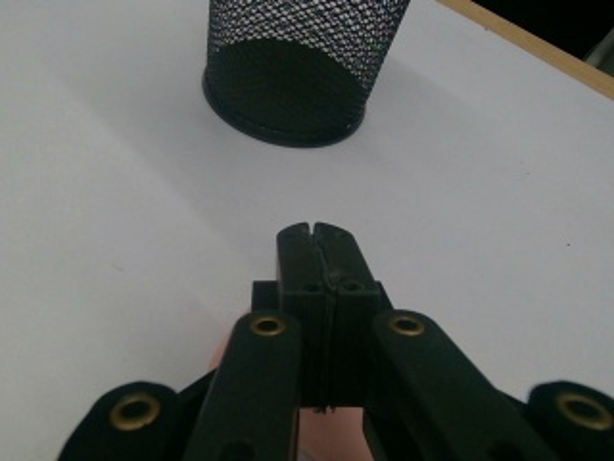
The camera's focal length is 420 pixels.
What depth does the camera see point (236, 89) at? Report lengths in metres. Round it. 0.18 m
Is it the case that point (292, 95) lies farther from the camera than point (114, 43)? no
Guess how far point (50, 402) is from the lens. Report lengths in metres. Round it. 0.11 m
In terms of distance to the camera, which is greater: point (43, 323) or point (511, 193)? point (511, 193)
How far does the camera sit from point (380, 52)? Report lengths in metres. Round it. 0.17 m
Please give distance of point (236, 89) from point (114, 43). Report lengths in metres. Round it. 0.08 m
